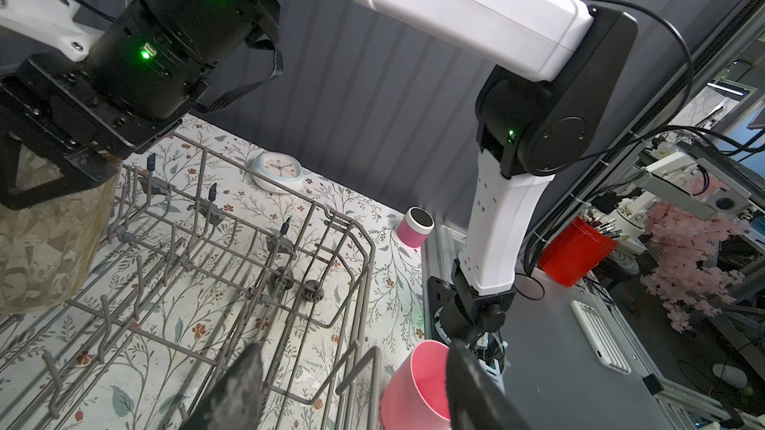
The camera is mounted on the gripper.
(1) How far should you strafe to line up with the pink cup seen at (415, 408), in centimetres? Format: JSON Count left as positive.
Solution: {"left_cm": -6.8}
(2) Project the fingertip-to-pink cup seen at (415, 408) vector onto the approach axis: how long is it, in centimetres? Format: JSON
Solution: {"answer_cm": 13.0}
